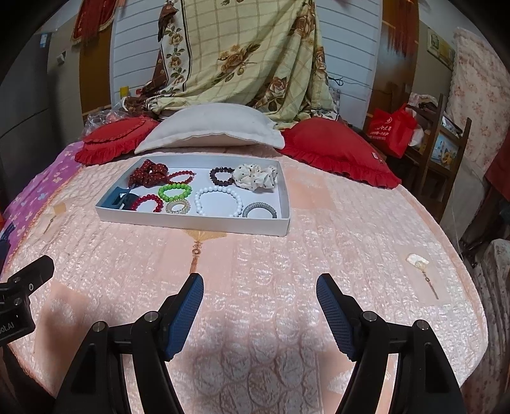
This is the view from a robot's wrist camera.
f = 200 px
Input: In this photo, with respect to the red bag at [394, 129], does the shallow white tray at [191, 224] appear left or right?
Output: Left
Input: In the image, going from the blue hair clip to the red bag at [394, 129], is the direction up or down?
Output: Up
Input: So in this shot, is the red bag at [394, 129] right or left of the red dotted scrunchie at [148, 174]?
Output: Right
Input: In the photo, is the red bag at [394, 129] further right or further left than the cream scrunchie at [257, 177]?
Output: Right
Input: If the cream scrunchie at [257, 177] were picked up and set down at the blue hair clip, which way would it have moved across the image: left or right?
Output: Left
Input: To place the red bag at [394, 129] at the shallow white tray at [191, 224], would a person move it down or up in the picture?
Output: Down
